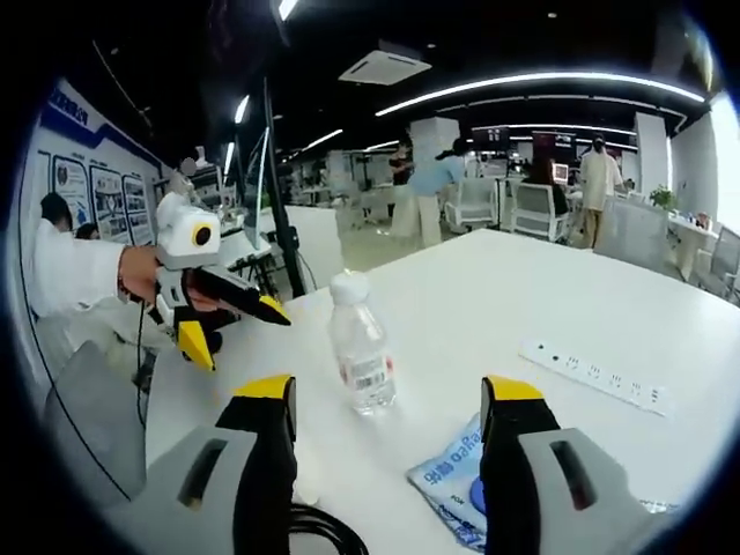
1. The white strip at column 515, row 80 or the bottle: which one is nearer the camera?
the bottle
2. What's the camera depth reading for the cap at column 350, row 286?
19.7cm
3. In this image, is the bottle narrower than 7.3cm? Return a boolean.
true
4. How wide is the cap at column 350, row 286 from the gripper's point of view?
3.2cm
